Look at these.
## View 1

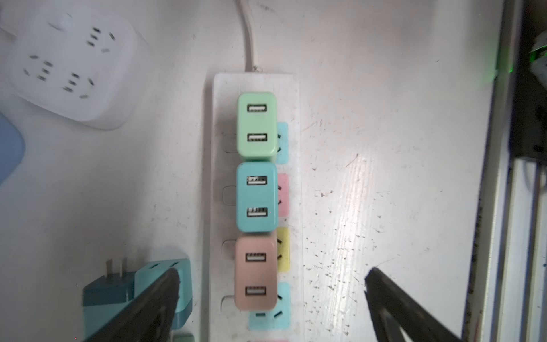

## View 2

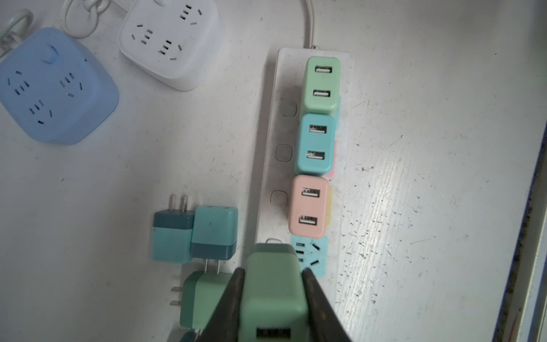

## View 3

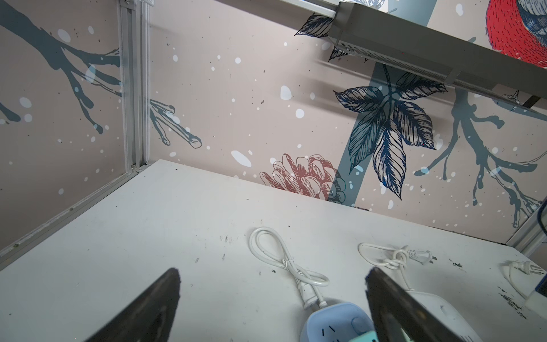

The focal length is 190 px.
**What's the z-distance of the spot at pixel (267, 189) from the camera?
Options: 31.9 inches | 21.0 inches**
21.0 inches

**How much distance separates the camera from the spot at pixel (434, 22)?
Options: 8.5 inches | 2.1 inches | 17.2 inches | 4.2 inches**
17.2 inches

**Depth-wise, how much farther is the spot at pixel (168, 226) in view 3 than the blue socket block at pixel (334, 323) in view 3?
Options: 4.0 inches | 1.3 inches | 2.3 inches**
4.0 inches

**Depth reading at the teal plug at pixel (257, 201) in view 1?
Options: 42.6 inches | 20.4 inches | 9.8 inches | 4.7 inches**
4.7 inches

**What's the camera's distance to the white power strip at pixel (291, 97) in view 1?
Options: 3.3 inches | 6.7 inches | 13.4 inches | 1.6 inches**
6.7 inches

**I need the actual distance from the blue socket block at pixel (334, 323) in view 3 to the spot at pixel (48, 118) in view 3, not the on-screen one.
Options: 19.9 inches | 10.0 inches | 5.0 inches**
19.9 inches

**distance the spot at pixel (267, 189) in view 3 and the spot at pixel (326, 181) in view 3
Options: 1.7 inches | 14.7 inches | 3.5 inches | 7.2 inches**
7.2 inches

